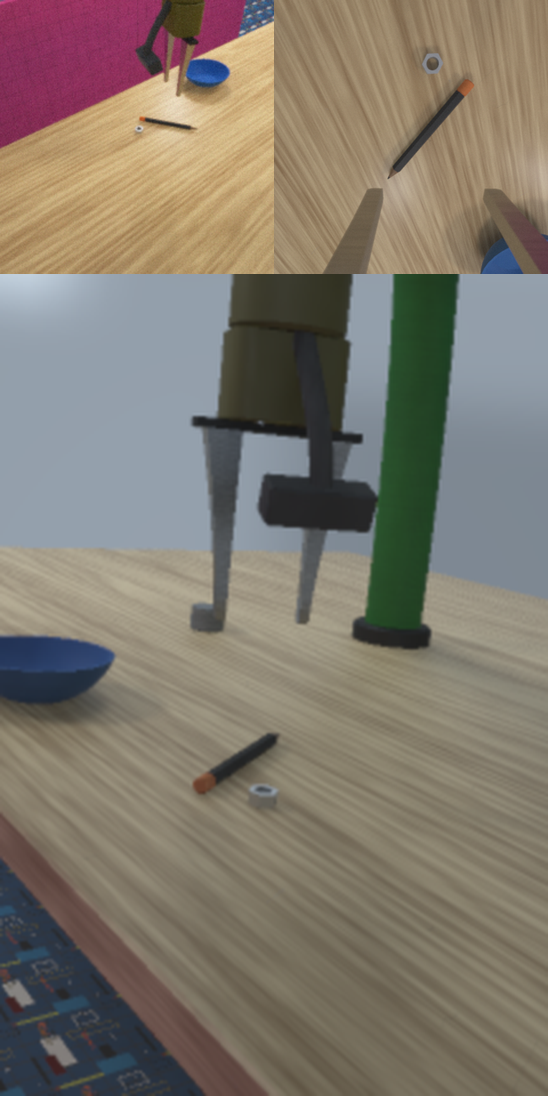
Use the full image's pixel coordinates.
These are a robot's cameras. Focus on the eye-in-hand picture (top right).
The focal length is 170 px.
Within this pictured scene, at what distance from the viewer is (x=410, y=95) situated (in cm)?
16.1

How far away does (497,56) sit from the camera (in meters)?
0.150

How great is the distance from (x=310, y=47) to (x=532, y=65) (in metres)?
0.202

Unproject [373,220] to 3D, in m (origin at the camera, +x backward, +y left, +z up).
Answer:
(-0.060, 0.014, -0.031)

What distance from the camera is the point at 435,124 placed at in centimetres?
16.0

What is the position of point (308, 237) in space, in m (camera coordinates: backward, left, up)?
(-0.218, 0.136, -0.133)

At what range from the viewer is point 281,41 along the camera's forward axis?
14.6 cm

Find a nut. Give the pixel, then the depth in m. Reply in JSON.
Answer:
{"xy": [438, 60], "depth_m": 0.144}

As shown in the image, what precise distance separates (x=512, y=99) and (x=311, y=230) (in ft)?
0.924

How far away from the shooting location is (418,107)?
164 millimetres

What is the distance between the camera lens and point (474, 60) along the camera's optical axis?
151mm

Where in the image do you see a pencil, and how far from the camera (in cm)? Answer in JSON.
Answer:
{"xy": [432, 126], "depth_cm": 16.0}

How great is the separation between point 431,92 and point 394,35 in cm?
5.9

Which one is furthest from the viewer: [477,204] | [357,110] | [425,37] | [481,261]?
[481,261]

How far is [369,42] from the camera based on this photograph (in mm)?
147

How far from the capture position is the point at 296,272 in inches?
9.40

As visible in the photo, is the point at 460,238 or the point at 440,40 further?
the point at 460,238

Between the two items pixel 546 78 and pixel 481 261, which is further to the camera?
pixel 481 261

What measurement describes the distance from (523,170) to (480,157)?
5.3 centimetres
